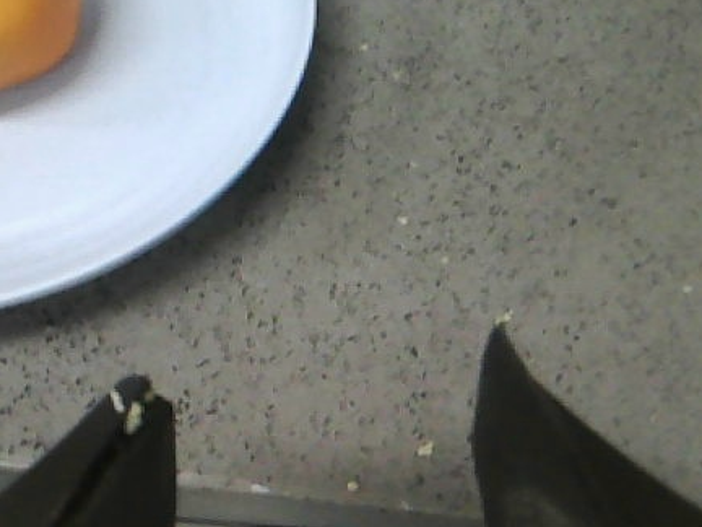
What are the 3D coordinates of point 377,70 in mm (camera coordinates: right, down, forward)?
(10, -69, 283)

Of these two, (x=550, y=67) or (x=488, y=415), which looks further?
(x=550, y=67)

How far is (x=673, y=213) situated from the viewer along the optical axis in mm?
265

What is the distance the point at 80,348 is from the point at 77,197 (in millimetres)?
51

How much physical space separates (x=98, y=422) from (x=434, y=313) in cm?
15.6

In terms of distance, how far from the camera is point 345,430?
0.740 ft

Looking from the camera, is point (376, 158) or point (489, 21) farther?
point (489, 21)

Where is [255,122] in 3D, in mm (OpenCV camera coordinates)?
(-30, -44, 250)

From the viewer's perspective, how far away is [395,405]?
0.754 ft

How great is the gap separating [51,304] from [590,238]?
0.167 metres

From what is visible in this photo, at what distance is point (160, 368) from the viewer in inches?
9.02

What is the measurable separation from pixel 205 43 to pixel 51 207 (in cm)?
8.1

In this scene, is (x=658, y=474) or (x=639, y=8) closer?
(x=658, y=474)

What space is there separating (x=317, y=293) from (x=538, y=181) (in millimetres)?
84

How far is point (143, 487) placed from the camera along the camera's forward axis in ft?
0.328

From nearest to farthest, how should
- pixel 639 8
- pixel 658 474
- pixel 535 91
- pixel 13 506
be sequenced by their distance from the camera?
pixel 13 506 → pixel 658 474 → pixel 535 91 → pixel 639 8

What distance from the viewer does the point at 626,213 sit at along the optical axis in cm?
26.4

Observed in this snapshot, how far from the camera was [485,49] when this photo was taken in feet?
0.951

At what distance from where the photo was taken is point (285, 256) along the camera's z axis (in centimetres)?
24.8

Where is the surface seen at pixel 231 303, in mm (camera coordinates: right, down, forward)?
(-36, 12, 240)

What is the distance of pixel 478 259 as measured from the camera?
0.827 ft

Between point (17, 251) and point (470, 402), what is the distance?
0.462ft

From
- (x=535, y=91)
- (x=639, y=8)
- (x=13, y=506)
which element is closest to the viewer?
(x=13, y=506)
